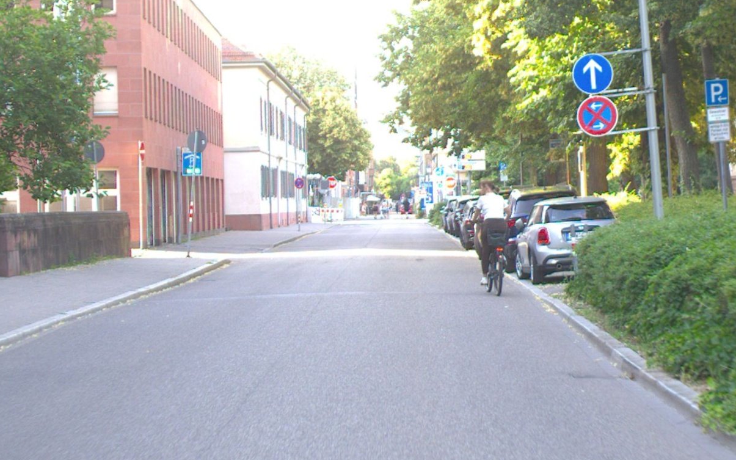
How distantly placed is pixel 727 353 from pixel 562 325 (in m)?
9.07

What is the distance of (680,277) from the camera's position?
788 inches

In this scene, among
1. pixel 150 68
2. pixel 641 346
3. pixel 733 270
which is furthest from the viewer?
pixel 150 68

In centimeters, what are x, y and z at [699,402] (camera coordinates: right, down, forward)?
(241, 125, 1519)

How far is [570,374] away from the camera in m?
18.8

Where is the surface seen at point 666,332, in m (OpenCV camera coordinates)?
(2.88, 0.99, 20.13)

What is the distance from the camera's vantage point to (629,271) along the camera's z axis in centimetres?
2379

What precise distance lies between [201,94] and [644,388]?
198 ft

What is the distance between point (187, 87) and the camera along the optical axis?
7206 cm

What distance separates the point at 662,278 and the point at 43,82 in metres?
23.5

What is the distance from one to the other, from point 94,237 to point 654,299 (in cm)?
2483

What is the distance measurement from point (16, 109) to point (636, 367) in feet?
83.9

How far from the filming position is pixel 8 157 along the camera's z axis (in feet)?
154

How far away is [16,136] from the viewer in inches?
1693

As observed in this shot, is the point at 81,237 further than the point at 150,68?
No

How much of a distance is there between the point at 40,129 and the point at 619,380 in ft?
88.4

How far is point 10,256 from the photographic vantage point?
37.5m

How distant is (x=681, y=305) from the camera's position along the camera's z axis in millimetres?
19452

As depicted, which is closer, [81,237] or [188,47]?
[81,237]

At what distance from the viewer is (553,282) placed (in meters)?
35.0

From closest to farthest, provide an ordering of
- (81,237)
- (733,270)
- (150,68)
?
(733,270) < (81,237) < (150,68)

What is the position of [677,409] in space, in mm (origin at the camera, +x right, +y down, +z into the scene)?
(2309, 1332, 15587)

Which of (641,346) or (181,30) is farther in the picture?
(181,30)
